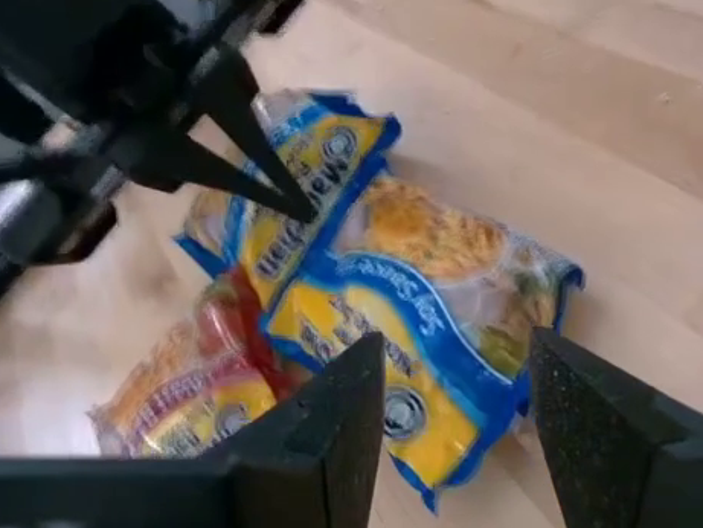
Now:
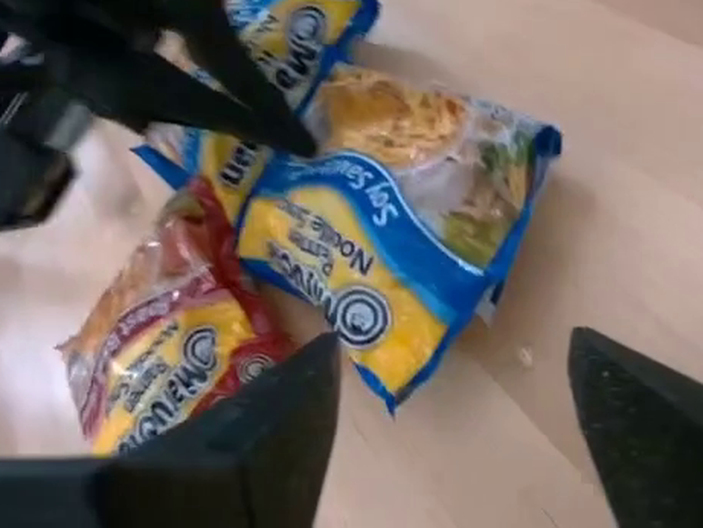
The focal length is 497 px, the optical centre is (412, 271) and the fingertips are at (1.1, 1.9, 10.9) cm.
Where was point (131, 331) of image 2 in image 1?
[166, 404]
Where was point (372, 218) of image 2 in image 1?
[420, 328]
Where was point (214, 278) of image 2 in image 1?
[246, 359]
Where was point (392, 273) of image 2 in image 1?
[432, 377]
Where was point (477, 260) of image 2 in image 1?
[508, 371]
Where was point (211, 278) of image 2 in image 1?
[243, 359]
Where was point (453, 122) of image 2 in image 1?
[490, 247]
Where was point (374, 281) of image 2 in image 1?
[414, 382]
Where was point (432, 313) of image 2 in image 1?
[465, 415]
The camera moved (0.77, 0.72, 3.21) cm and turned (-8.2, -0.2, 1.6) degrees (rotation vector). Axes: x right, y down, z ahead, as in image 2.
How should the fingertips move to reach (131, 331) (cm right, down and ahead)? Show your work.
Same point in image 1: (166, 404)
Lens distortion: small
Corrected for the turn = (166, 404) rotated by (8.2, 0.2, -1.6) degrees = (178, 336)
Parallax in x = 178 - 131 = 47 px
Pixels from centre = 178 - 412 = -234 px
Depth = (focal length × move right - pixels from centre × move ahead) / parallax = (497 × 0.77 - (-234) × 3.21) / 47 = (382.69 - (-751.14)) / 47 = 1133.83 / 47 = 24.1 cm
Right of the camera = (x - centre x) × depth / focal length = (131 - 412) × 24.1 / 497 = -13.6 cm
Down from the camera = (y - centre y) × depth / focal length = (331 - 271) × 24.1 / 497 = 2.9 cm
From the fingertips = (right, down, depth) - fingertips = (-13.6, 2.9, 24.1) - (1.1, 1.9, 10.9) = (-14.7, 1.0, 13.2) cm
Between the fingers? no
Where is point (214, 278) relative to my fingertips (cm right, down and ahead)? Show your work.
Same point in image 1: (246, 359)
Lens distortion: small
Corrected for the turn = (246, 359) rotated by (8.2, 0.2, -1.6) degrees = (252, 291)
Parallax in x = 252 - 214 = 38 px
Pixels from centre = 252 - 412 = -160 px
Depth = (focal length × move right - pixels from centre × move ahead) / parallax = (497 × 0.77 - (-160) × 3.21) / 38 = (382.69 - (-513.6)) / 38 = 896.29 / 38 = 23.6 cm
Right of the camera = (x - centre x) × depth / focal length = (214 - 412) × 23.6 / 497 = -9.4 cm
Down from the camera = (y - centre y) × depth / focal length = (278 - 271) × 23.6 / 497 = 0.3 cm
From the fingertips = (right, down, depth) - fingertips = (-9.4, 0.3, 23.6) - (1.1, 1.9, 10.9) = (-10.5, -1.6, 12.7) cm
Between the fingers? no
